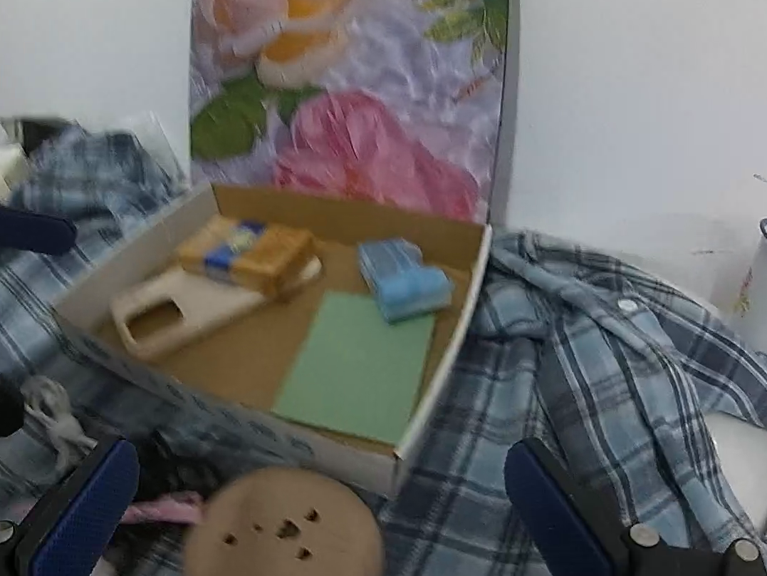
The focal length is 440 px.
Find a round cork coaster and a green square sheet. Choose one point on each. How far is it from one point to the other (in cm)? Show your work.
Round cork coaster: at (285, 552), depth ≈ 15.1 cm
Green square sheet: at (357, 372), depth ≈ 22.9 cm
Offset across the image ≈ 7.0 cm
Depth offset = 22.9 - 15.1 = 7.8 cm
Distance = √(offset across the image² + depth offset²) = √(7.0² + 7.8²) = 10.5 cm
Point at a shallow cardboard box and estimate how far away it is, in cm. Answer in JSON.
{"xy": [231, 376], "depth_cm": 24.2}
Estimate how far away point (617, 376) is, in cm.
18.0
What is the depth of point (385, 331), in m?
0.246
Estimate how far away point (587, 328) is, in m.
0.199
